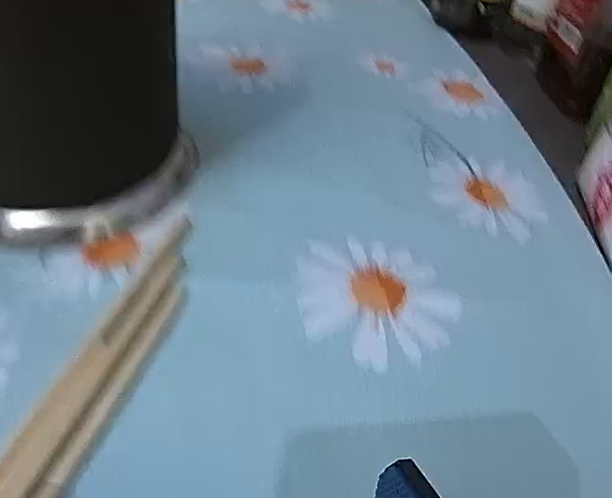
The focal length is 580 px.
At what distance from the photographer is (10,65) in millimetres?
161

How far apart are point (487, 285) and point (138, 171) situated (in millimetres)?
145

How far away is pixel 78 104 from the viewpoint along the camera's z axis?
180mm

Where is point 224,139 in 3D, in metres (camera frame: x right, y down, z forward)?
(-0.038, -0.053, 0.273)

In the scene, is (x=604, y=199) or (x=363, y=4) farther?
(x=363, y=4)

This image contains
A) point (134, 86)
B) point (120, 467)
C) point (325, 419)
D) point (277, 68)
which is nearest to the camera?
point (120, 467)

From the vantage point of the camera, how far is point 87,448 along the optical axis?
148 millimetres

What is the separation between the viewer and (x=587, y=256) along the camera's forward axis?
0.251 m

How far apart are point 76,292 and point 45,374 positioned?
1.42 inches

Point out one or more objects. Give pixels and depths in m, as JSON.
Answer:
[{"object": "daisy-print table", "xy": [342, 139], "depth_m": 0.289}, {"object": "black holder", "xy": [33, 17], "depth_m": 0.153}]

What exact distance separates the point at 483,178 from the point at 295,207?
0.348 feet

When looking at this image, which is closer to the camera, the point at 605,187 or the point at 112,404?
the point at 112,404

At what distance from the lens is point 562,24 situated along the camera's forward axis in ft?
1.176

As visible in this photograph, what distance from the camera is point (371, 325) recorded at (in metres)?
0.201

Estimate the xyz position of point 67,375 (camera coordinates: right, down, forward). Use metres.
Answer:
(-0.072, 0.039, 0.163)

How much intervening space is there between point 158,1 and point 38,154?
69mm

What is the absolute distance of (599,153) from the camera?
27.1 cm

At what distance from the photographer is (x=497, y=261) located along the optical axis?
0.238 meters
